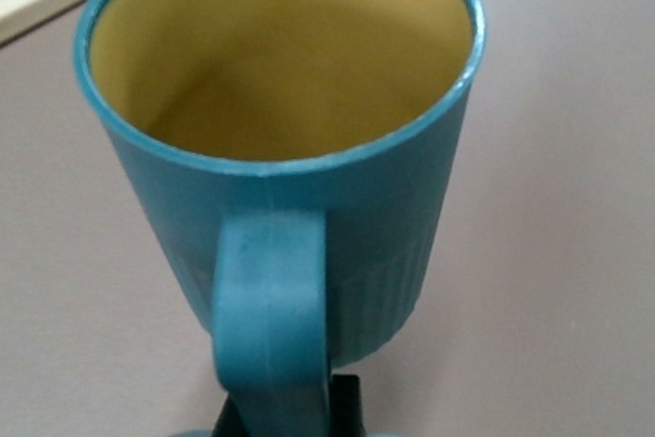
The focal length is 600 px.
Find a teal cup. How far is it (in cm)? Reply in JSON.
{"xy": [275, 67], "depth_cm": 16.2}
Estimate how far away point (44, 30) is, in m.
0.336
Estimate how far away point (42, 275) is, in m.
0.237
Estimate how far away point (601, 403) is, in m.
0.259
